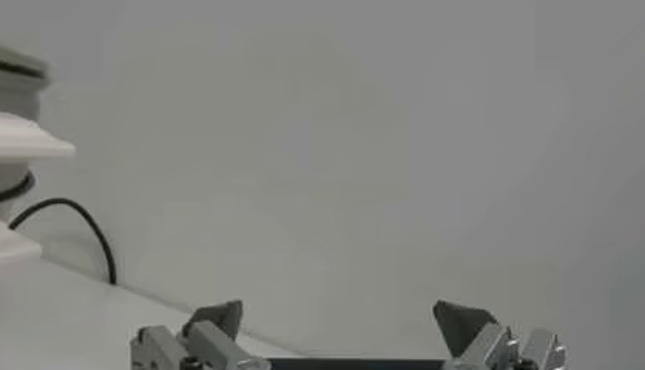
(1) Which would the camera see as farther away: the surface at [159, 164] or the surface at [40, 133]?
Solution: the surface at [159, 164]
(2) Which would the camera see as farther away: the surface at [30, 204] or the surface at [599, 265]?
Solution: the surface at [30, 204]
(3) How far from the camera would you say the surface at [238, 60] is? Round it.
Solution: ~22 inches
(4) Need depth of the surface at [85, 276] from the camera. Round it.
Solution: ~23 inches
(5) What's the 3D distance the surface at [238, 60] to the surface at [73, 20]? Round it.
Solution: ~8 inches
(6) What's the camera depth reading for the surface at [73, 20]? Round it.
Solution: ~23 inches
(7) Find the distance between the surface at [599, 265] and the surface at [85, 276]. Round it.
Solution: ~22 inches
